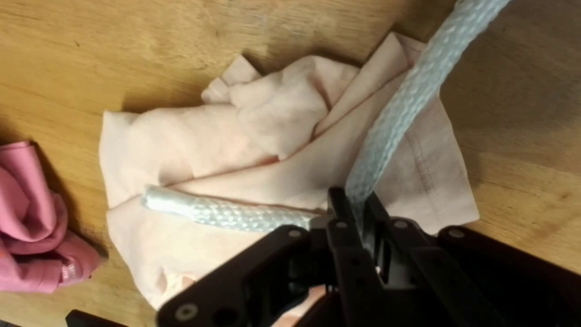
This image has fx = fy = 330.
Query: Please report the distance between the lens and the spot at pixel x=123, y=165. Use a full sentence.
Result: The z-distance from the camera to the spot at pixel x=123, y=165 is 18.8 cm.
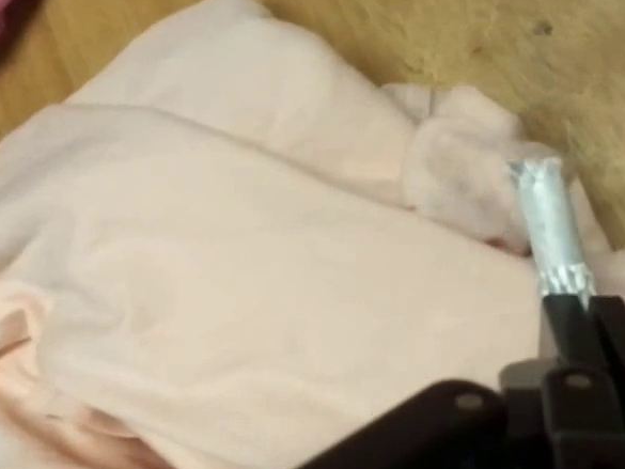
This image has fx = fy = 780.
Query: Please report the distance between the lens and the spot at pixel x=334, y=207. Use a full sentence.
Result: The z-distance from the camera to the spot at pixel x=334, y=207 is 19.9 cm.
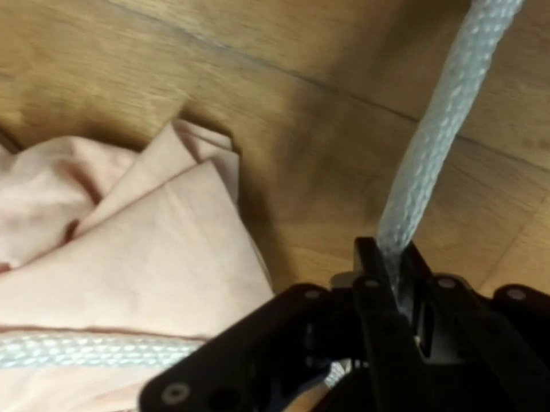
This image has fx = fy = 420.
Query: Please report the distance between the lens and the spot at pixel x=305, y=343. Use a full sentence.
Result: The z-distance from the camera to the spot at pixel x=305, y=343 is 11.8 cm.
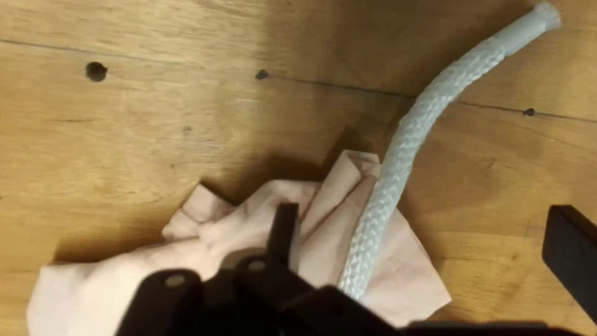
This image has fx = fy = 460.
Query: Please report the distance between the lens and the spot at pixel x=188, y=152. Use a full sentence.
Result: The z-distance from the camera to the spot at pixel x=188, y=152 is 24.3 cm.
